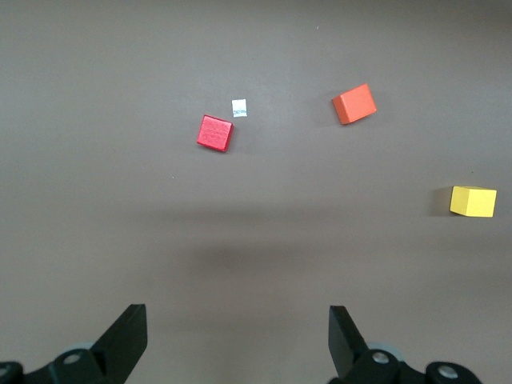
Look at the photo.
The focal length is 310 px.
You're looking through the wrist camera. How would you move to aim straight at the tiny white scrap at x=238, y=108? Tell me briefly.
26 millimeters left and 183 millimeters up should do it.
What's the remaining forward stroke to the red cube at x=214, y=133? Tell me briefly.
367 millimeters forward.
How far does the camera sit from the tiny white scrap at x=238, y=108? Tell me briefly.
Around 555 millimeters.
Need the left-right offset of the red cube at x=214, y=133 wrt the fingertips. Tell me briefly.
63 millimeters left, more or less.
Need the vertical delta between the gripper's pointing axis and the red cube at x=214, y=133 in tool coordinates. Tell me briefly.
Should be 135 millimeters up.
